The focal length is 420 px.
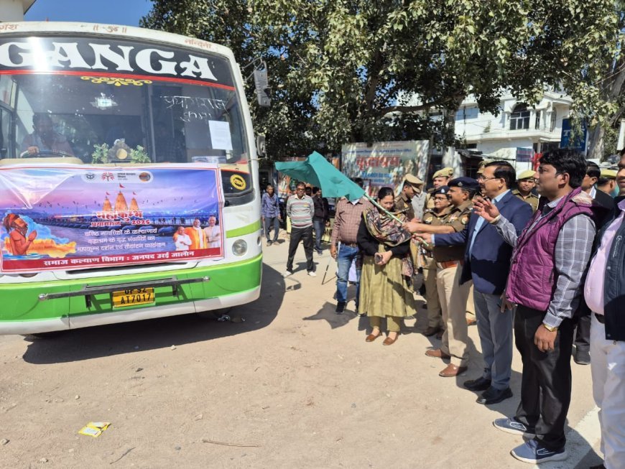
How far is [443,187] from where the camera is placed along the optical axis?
4.22 meters

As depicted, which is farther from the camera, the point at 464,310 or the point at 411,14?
the point at 411,14

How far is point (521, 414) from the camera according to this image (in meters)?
3.01

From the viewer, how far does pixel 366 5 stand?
9.10 meters

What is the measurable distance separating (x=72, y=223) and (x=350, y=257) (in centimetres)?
331

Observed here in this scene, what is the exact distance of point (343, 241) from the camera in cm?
560

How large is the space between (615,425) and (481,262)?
4.38 feet

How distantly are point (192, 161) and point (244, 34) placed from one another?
30.8ft

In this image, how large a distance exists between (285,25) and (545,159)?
8.63 metres

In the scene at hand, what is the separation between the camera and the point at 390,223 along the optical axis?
452cm

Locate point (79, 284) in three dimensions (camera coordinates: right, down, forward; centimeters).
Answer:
(-210, 45, 380)

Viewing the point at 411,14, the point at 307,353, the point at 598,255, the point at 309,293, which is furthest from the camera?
the point at 411,14

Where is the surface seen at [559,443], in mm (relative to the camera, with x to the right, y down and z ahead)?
(1592, 1348, 2715)

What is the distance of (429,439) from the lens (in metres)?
2.96

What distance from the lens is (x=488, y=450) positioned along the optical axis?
2.83 m

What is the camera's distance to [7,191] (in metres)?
3.63

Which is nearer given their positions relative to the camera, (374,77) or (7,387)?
(7,387)

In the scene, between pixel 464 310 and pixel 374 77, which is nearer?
pixel 464 310

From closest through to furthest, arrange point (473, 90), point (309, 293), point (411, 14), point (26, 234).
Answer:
1. point (26, 234)
2. point (309, 293)
3. point (411, 14)
4. point (473, 90)

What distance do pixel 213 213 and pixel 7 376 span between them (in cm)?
243

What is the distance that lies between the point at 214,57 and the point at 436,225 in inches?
123

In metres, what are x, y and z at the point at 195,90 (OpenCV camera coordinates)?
(-1.27, -1.58, 4.59)

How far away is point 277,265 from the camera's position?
880 cm
